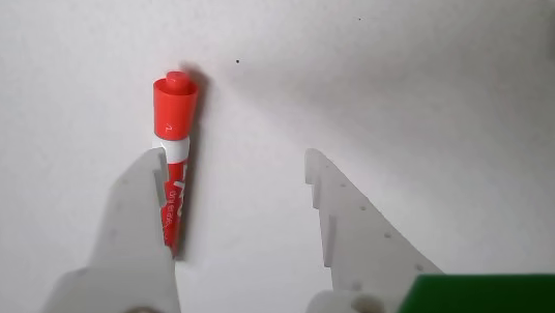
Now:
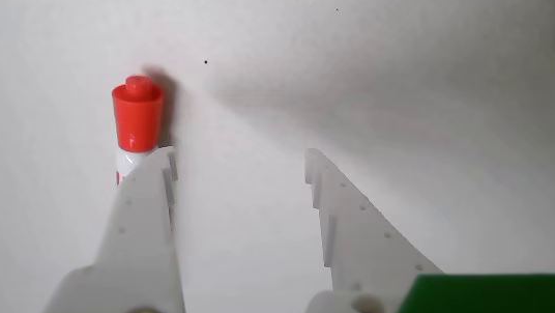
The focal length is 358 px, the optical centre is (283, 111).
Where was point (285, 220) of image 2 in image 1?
[297, 209]
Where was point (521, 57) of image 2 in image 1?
[519, 68]
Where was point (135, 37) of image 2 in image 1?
[174, 36]
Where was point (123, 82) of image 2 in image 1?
[163, 76]
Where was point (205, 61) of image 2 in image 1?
[237, 60]
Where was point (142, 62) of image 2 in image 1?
[179, 60]
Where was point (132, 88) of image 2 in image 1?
[171, 82]
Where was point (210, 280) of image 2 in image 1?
[224, 264]
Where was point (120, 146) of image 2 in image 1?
[157, 134]
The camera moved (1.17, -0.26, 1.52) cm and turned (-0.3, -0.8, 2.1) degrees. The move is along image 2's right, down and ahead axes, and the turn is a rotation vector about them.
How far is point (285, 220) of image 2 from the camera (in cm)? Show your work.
Match in image 1: (297, 209)
Lens distortion: small
Without the rotation = (297, 209) rotated by (0.3, 0.8, -2.1) degrees = (306, 206)
Disparity in x = 306 - 285 = 21 px
Pixels from centre = 306 - 283 = 23 px
Depth = (focal length · move right - pixels from centre · move ahead) / disparity = (358 · 1.17 - 23 · 1.52) / 21 = (418.86 - 34.96) / 21 = 383.9 / 21 = 18.3 cm
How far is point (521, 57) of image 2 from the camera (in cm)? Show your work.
Match in image 1: (519, 68)
Lens distortion: small
Without the rotation = (519, 68) rotated by (0.3, 0.8, -2.1) degrees = (525, 57)
Disparity in x = 525 - 521 = 4 px, too small to triangulate
Depth ≈ 14.7 cm
